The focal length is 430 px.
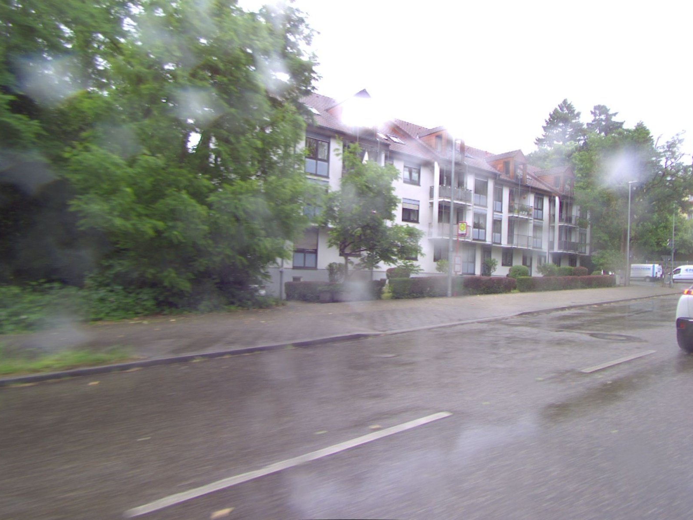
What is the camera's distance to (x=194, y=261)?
1187 cm

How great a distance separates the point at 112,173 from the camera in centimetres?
985

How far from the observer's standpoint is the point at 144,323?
859 cm

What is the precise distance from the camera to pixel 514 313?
1316cm

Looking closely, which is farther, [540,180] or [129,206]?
[540,180]

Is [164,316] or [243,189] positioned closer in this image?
[164,316]

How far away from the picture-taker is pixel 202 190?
12340mm

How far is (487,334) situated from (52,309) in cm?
952

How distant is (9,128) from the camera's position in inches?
417

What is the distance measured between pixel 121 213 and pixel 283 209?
171 inches

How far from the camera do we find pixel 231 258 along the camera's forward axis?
13.1 meters

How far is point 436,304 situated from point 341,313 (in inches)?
172

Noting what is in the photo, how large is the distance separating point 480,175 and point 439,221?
21.5 feet

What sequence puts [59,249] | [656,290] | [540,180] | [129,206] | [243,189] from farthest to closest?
[540,180] → [59,249] → [243,189] → [129,206] → [656,290]

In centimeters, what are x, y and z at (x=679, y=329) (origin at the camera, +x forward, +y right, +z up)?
(747, 592, -120)

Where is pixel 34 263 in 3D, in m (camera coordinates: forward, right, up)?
(12.94, -9.33, -0.11)

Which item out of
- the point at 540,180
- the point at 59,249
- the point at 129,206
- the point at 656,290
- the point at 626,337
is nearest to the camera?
the point at 656,290

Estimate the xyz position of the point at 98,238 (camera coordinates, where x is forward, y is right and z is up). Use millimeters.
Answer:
(15194, -8737, 709)

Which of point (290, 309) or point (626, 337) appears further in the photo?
point (290, 309)

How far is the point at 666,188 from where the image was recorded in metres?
38.3

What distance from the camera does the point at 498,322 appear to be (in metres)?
11.0

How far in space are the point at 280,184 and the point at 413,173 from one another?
2174 centimetres

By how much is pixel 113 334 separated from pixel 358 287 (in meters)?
12.3
